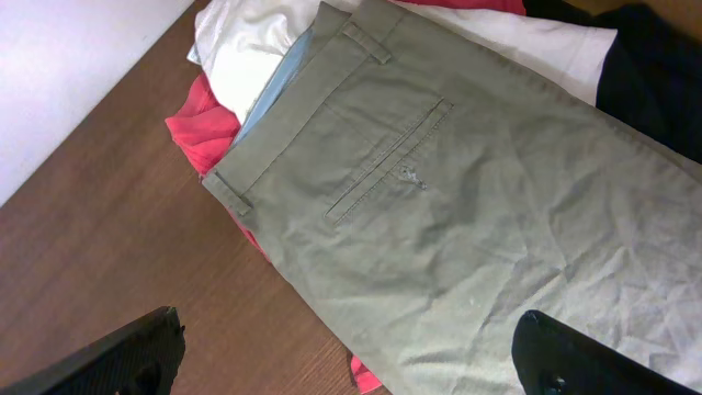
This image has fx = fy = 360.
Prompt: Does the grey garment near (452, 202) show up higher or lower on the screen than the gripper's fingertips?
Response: The grey garment near (452, 202) is higher in the shot.

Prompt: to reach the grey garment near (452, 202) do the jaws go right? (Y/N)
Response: Y

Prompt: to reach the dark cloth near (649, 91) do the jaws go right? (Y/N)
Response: Y

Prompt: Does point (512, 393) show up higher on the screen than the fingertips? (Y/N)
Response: N.

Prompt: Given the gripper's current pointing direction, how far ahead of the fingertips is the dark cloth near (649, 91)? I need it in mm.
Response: Looks like 206 mm.

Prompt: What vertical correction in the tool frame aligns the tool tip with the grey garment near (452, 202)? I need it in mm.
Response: The gripper should go 44 mm down.

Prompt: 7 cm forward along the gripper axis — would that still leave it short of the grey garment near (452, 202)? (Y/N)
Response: Y

